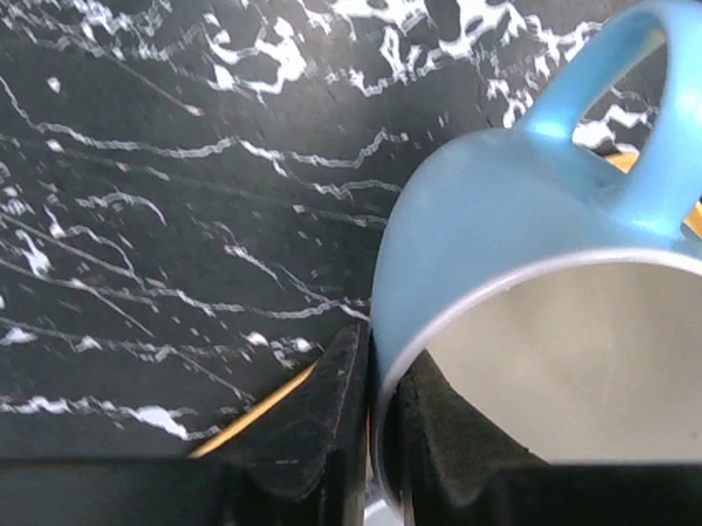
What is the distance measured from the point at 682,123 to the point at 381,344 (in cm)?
6.6

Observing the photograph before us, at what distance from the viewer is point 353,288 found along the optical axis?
1.037ft

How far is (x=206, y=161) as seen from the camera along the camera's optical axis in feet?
0.983

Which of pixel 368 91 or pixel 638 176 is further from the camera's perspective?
pixel 368 91

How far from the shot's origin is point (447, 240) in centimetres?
12.5

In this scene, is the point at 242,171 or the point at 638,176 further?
the point at 242,171

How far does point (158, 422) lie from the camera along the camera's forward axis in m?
0.340

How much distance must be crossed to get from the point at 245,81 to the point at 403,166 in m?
0.079

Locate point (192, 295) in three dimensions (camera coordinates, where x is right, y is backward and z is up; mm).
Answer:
(-76, -319, -16)

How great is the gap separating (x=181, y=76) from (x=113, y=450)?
0.639 feet

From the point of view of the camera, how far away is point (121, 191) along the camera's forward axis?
0.305m

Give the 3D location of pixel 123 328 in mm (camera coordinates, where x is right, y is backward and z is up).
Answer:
(-111, -325, -32)

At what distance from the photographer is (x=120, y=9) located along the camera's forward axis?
281 mm

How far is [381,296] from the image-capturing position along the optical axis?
0.142 meters

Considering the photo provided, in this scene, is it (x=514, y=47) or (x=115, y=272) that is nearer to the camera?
(x=514, y=47)

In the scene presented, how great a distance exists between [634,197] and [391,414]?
56mm

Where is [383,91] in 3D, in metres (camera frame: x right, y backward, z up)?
(0.015, -0.288, 0.076)

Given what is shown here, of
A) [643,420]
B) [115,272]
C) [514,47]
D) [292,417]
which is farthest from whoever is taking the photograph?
[115,272]

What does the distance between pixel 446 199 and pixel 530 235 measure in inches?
1.24

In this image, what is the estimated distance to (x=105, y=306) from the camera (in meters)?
0.322

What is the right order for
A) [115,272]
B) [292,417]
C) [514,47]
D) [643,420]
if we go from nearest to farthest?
[292,417] → [643,420] → [514,47] → [115,272]

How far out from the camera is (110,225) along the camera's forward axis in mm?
310

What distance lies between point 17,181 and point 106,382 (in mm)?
106
